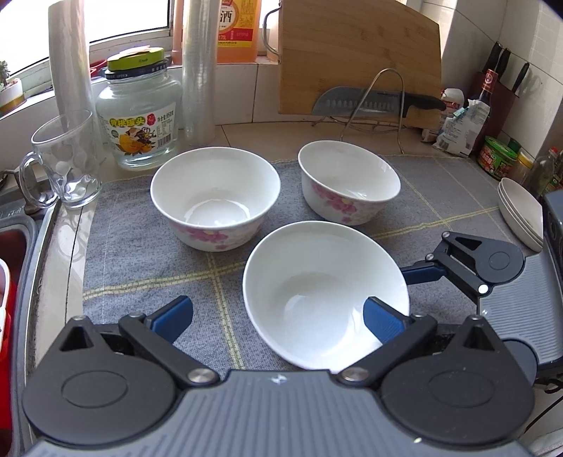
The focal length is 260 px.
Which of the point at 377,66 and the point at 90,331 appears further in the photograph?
the point at 377,66

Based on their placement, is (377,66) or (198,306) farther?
(377,66)

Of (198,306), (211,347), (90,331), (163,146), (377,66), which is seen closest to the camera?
(90,331)

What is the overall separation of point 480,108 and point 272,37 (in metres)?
0.471

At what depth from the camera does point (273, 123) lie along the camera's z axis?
0.422 metres

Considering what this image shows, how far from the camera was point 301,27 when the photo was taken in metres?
0.273

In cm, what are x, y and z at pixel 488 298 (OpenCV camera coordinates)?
(13.5, 4.0, 12.5)

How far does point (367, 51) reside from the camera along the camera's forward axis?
31.6 centimetres

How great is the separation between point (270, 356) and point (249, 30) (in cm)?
41.3

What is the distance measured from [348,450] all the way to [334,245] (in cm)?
16.5

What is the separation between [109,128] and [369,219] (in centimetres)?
31.1

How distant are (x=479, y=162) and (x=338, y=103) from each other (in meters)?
0.436

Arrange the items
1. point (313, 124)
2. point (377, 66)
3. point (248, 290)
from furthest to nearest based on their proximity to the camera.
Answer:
point (313, 124)
point (377, 66)
point (248, 290)

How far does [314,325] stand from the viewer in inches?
7.17

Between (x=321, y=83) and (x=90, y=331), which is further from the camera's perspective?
(x=321, y=83)

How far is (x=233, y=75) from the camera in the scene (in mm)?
342

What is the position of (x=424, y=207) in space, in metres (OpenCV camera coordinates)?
(0.198, -0.038, 0.317)

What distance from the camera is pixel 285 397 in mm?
48

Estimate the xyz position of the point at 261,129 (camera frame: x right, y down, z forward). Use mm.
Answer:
(-28, -173, 400)

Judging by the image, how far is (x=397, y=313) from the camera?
10.5 cm

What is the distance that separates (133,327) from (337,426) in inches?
3.00

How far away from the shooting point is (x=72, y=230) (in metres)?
0.212

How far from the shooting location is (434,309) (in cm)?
20.9
